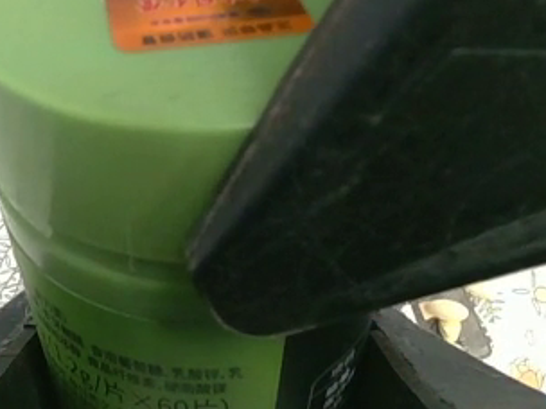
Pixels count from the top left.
Is the surface at (x=40, y=397) or is the surface at (x=437, y=321) the farther one from the camera?
[1] the surface at (x=437, y=321)
[2] the surface at (x=40, y=397)
[1]
Quick one: depth of the surface at (x=18, y=192)?
[1] 0.15 m
[2] 0.10 m
[3] 0.06 m
[4] 0.04 m
[3]
The surface at (x=487, y=399) farther than the surface at (x=467, y=117) by?
[1] 0.03 m
[2] 0.06 m
[3] 0.14 m
[4] 0.09 m
[1]
Could you estimate how far the surface at (x=405, y=246) is from the camera?
[1] 0.05 m
[2] 0.12 m
[1]
Let me know the depth of the surface at (x=173, y=42).
[1] 0.06 m
[2] 0.03 m
[1]
Tell me how far it is between the surface at (x=173, y=42) and the surface at (x=40, y=397).
[1] 0.13 m
[2] 0.07 m
[3] 0.04 m
[2]
